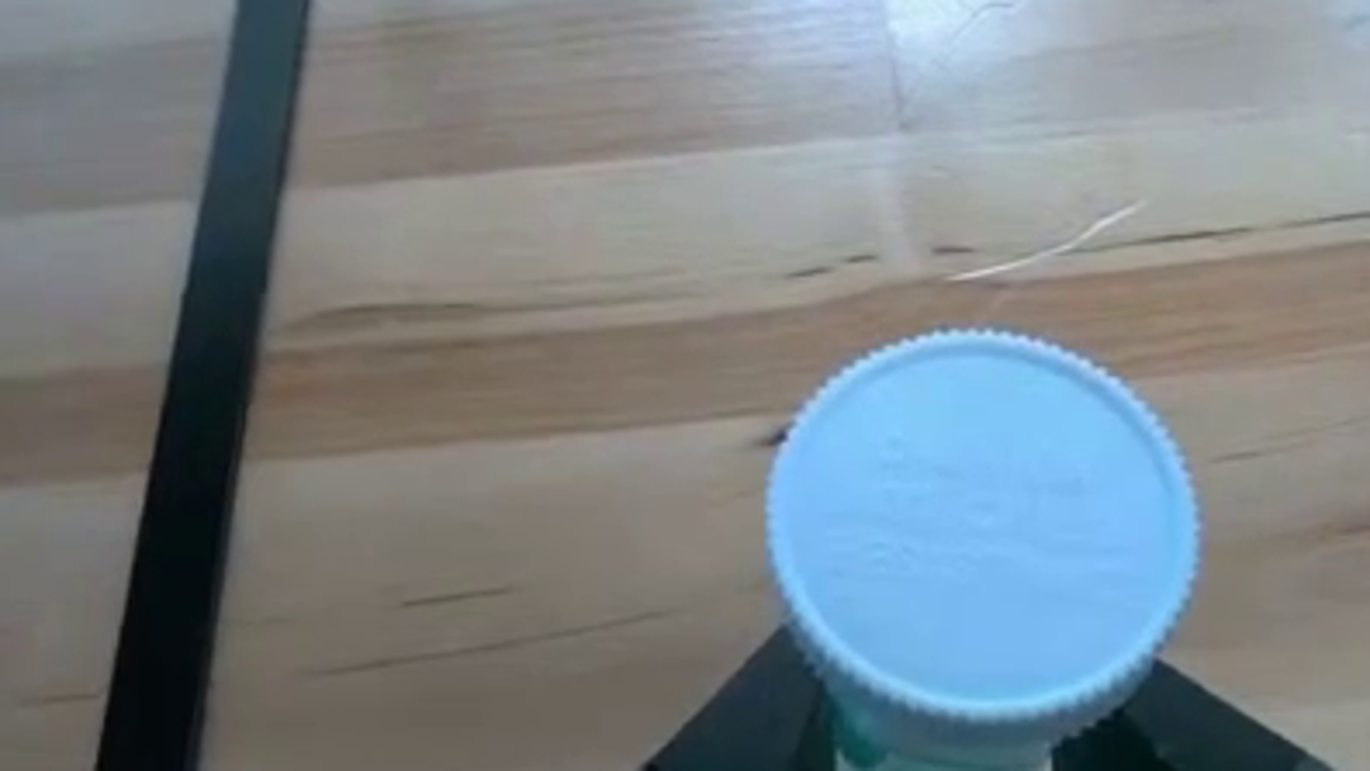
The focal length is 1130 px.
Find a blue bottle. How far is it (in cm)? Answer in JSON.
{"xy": [977, 575], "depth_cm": 6.4}
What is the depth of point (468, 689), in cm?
13.0
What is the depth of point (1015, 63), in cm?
17.2
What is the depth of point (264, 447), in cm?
14.5
